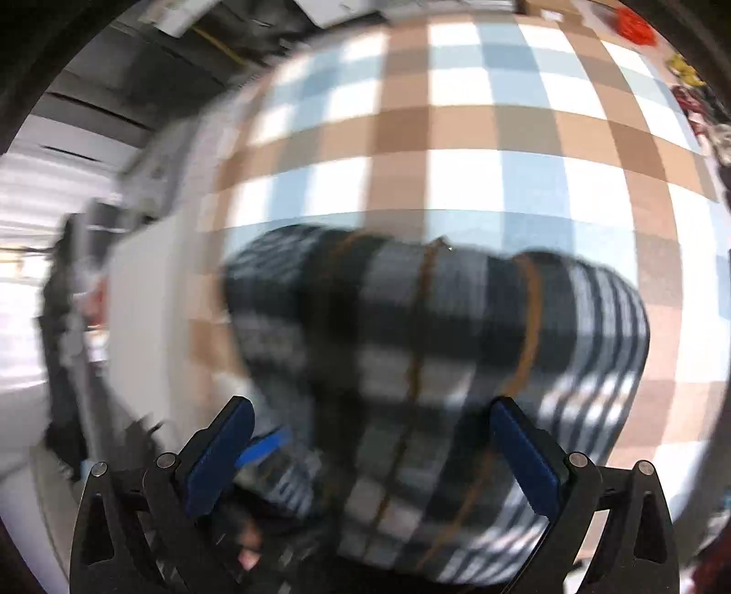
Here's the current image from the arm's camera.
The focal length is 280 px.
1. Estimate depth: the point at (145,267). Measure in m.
0.397 metres
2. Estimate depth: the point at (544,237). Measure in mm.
184 millimetres
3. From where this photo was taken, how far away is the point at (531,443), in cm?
7.6 centimetres
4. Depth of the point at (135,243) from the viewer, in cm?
42.7 centimetres
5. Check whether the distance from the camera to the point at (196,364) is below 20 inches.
yes
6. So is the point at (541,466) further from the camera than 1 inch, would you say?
yes
